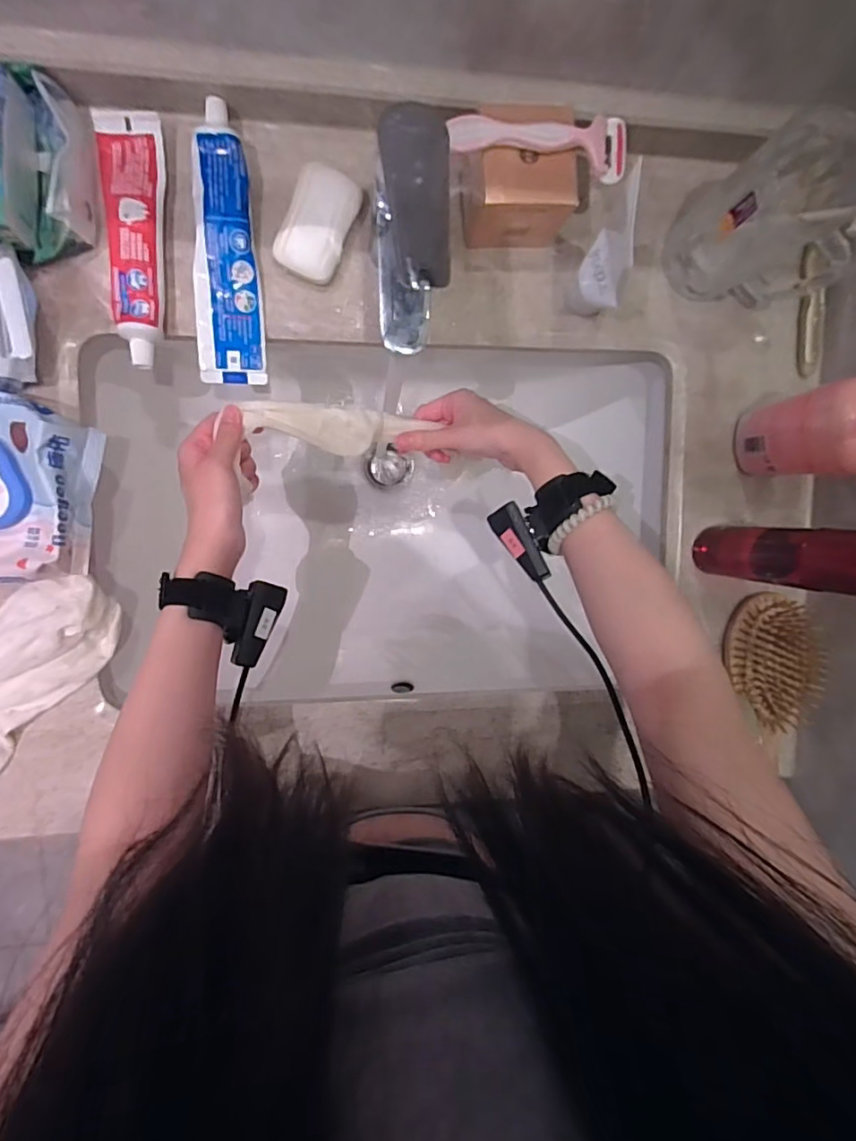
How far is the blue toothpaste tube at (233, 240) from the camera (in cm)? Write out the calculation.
Opposite edges: (215, 96), (235, 385)
Real size parallel to the image plane ~ 22.5 cm
Size in pixels = sqrt((235 - 215)**2 + (385 - 96)**2) = 290 px
Focal length ~ 540 px
Depth = focal length * real size / size in pixels = 540 * 22.5 / 290 = 41.9 cm
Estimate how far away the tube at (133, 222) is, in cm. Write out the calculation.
Opposite edges: (123, 111), (149, 370)
Real size parallel to the image plane ~ 19.8 cm
Size in pixels = sqrt((149 - 123)**2 + (370 - 111)**2) = 260 px
Depth = focal length * real size / size in pixels = 540 * 19.8 / 260 = 41.1 cm
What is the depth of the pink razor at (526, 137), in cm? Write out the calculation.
Opposite edges: (449, 147), (626, 150)
Real size parallel to the image plane ~ 12.7 cm
Size in pixels = sqrt((626 - 449)**2 + (150 - 147)**2) = 177 px
Depth = focal length * real size / size in pixels = 540 * 12.7 / 177 = 38.7 cm
